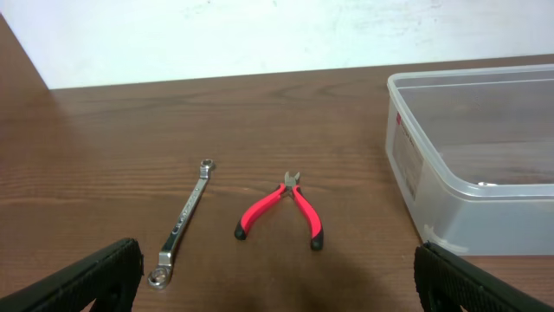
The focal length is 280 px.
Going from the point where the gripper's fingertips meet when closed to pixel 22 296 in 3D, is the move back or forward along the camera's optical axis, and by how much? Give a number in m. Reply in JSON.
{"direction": "back", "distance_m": 0.037}

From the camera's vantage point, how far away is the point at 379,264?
0.254 meters

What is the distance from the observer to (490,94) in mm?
329

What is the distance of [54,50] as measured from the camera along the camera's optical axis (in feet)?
1.887

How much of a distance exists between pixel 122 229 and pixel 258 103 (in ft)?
0.968

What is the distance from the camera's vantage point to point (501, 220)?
21.3cm

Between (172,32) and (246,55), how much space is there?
0.149 meters

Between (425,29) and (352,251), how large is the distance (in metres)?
0.495

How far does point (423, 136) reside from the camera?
0.233m

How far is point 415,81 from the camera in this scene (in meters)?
0.315

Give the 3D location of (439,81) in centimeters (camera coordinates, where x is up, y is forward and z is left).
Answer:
(8.6, 31.7, -18.2)

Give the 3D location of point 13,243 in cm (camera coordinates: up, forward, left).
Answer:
(-9.5, 30.3, 28.9)

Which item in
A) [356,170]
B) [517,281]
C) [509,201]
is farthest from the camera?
[356,170]

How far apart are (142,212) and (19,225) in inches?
5.68

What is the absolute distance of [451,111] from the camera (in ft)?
1.121

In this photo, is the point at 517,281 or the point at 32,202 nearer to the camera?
the point at 517,281

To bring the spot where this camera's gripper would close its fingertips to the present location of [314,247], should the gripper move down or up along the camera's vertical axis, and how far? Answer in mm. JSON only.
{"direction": "down", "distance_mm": 53}

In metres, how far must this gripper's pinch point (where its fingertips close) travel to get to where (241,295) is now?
0.173

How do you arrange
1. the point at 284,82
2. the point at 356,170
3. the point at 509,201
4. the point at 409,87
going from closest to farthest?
the point at 509,201 → the point at 409,87 → the point at 356,170 → the point at 284,82

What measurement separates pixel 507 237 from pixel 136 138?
480 mm

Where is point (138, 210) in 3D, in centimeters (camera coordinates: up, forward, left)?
(-6.2, 32.7, 16.4)

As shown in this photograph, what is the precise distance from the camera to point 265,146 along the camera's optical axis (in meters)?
0.402

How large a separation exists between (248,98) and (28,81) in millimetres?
482

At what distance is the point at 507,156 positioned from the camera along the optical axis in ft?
1.141

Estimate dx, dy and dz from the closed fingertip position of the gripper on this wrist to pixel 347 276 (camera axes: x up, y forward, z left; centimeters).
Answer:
(-7.2, 15.3, -6.2)

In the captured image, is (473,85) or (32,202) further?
(32,202)

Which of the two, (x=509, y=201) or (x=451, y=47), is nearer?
(x=509, y=201)
